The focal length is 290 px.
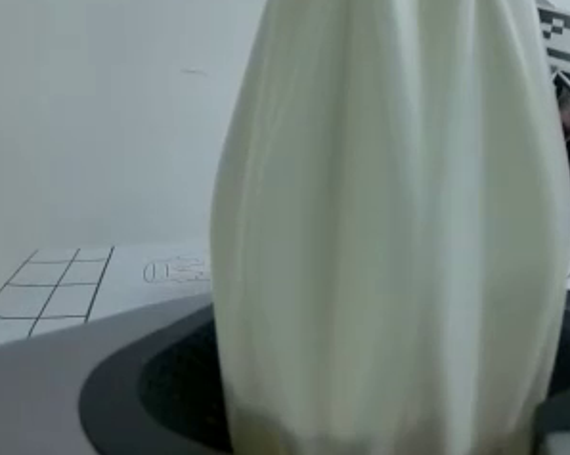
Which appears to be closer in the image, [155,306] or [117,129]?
[155,306]

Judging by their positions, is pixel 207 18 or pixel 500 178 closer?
pixel 500 178

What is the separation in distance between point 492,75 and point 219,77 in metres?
0.572

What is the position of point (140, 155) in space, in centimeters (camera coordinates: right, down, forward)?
(-27.2, -12.0, 53.5)

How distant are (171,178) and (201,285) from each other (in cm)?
29.1

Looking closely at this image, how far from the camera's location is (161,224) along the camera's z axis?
58.2 centimetres

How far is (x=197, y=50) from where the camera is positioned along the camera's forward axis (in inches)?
19.79

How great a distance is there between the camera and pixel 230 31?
504 millimetres

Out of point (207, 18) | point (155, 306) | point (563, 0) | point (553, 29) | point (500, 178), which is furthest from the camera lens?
point (563, 0)

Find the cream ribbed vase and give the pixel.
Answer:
[391, 222]

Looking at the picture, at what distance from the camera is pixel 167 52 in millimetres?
490

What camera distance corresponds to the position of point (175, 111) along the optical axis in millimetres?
528

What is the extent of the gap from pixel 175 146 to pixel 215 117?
93 millimetres

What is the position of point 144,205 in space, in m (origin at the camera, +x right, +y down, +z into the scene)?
(-0.267, -0.033, 0.563)

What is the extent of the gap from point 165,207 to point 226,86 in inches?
10.14

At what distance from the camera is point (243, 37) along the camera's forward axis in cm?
51.4

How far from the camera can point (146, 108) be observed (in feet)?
1.683

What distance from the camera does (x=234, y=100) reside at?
54.9 cm
